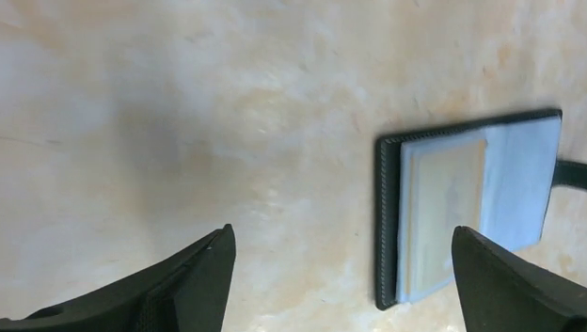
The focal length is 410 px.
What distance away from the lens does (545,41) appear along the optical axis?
0.245m

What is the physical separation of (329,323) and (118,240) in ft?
0.397

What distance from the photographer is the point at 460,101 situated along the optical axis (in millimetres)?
225

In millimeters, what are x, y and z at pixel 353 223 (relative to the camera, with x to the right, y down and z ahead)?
(32, 30, 213)

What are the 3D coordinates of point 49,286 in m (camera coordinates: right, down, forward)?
(-0.089, 0.044, 0.157)

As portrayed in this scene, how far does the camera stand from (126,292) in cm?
9.0

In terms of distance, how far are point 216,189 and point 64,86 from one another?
0.211ft

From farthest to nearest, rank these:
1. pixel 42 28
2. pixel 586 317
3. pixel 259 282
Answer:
1. pixel 259 282
2. pixel 42 28
3. pixel 586 317

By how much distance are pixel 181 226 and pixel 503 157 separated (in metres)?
0.194

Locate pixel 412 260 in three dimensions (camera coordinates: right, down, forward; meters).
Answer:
(0.068, 0.054, 0.223)

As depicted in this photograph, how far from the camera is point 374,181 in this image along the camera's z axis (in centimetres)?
21.2

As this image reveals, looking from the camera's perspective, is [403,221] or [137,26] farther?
[403,221]

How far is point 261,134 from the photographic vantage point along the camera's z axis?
17.8 centimetres

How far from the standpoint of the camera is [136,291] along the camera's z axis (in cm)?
9.0

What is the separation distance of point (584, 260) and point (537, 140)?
180mm

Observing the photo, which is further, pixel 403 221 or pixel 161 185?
pixel 403 221

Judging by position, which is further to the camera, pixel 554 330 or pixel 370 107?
pixel 370 107

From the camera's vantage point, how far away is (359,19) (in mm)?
185

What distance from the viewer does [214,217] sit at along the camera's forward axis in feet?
0.585

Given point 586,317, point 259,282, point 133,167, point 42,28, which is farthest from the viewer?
point 259,282

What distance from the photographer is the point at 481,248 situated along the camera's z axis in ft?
0.371

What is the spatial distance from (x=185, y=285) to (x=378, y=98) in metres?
0.134
